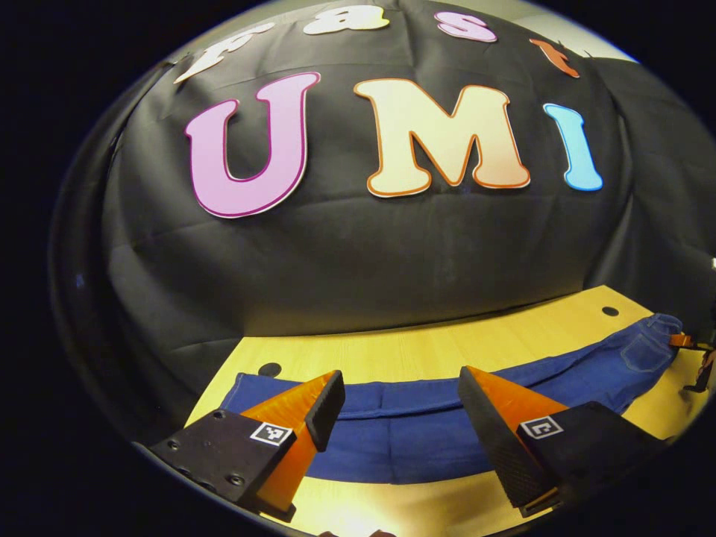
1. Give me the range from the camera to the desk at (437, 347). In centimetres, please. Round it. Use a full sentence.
From the lens, the desk at (437, 347) is about 46 cm away.
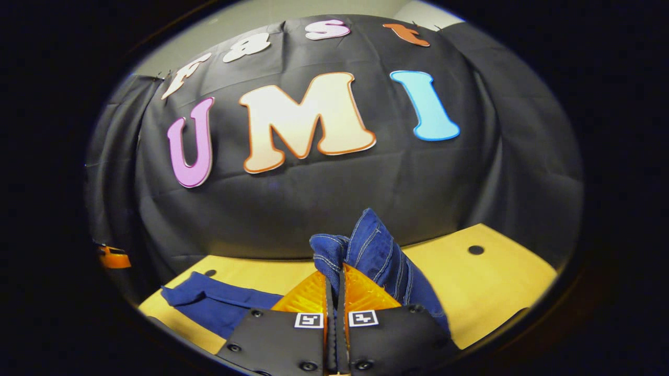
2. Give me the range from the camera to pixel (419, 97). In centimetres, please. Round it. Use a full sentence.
From the lens, pixel (419, 97) is about 39 cm away.
